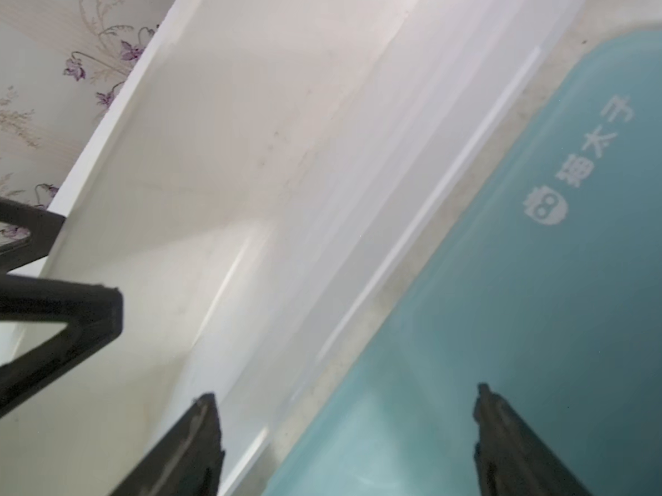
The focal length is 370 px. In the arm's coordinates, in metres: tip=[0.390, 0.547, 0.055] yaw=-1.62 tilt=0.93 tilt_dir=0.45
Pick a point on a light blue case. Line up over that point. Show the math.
Light blue case: at (647, 274)
Going straight down, the gripper lands at: (397, 398)
Offset right in the image ≈ 0.070 m
Offset up in the image ≈ 0.033 m
Image right, in the arm's axes = (cos(yaw), sin(yaw)) = (cos(-1.62), sin(-1.62)) = (-0.049, -0.999)
Image up, in the arm's axes = (-sin(yaw), cos(yaw)) = (0.999, -0.049)
Move = offset right · image right + offset up · image up = 0.070 · (-0.049, -0.999) + 0.033 · (0.999, -0.049) = (0.030, -0.072) m
Target = tip + move = (0.390, 0.547) + (0.030, -0.072) = (0.420, 0.475) m
Distance to move = √(0.030² + (-0.072)²) = 0.078 m
Lined up before the move (within 0.02 m)? 0.078 ≥ 0.02, so no
